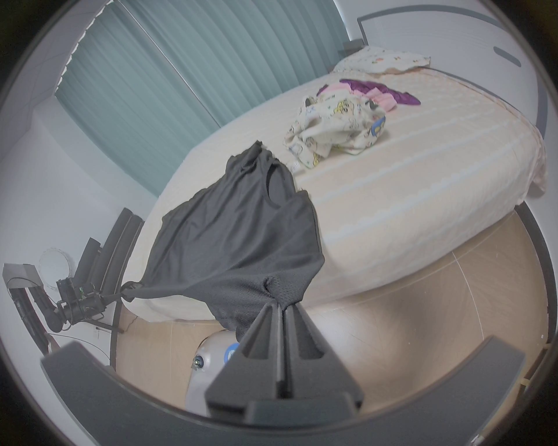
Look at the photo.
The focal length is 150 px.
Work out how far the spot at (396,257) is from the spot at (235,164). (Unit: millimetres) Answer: 487
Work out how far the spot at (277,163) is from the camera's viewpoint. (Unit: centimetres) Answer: 36.3
